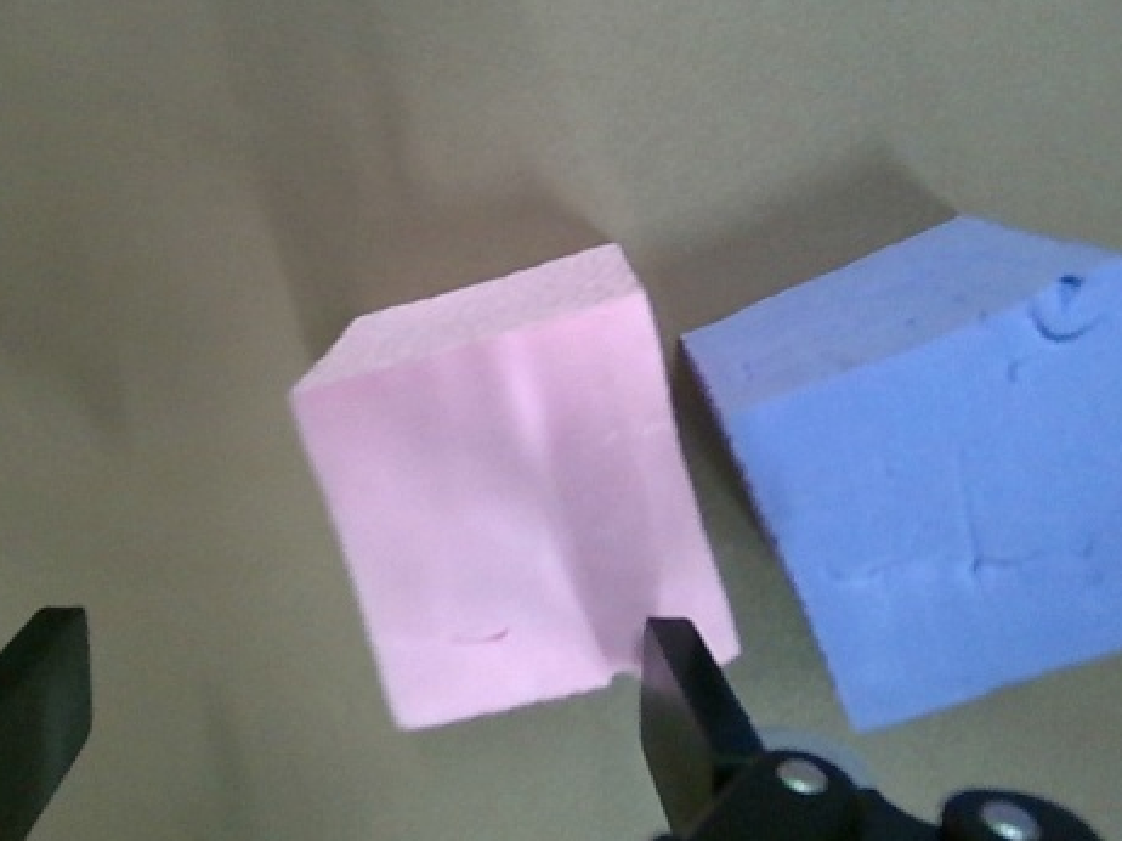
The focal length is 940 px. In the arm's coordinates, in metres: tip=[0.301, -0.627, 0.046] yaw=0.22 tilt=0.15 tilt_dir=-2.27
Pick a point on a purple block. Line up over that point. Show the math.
Purple block: pixel (967, 470)
Going straight down, the gripper lands at: (368, 663)
Offset right in the picture ≈ 0.092 m
Offset up in the picture ≈ 0.041 m
Picture right, in the arm's axes = (cos(yaw), sin(yaw)) = (cos(0.22), sin(0.22)) = (0.976, 0.218)
Picture up, in the arm's axes = (-sin(yaw), cos(yaw)) = (-0.218, 0.976)
Move = offset right × picture right + offset up × picture up = 0.092 × (0.976, 0.218) + 0.041 × (-0.218, 0.976) = (0.081, 0.060) m
Goal = tip + move = (0.301, -0.627) + (0.081, 0.060) = (0.382, -0.567) m
Distance to move = √(0.081² + 0.060²) = 0.101 m
Already lined up (within 0.02 m)? 0.101 ≥ 0.02, so no
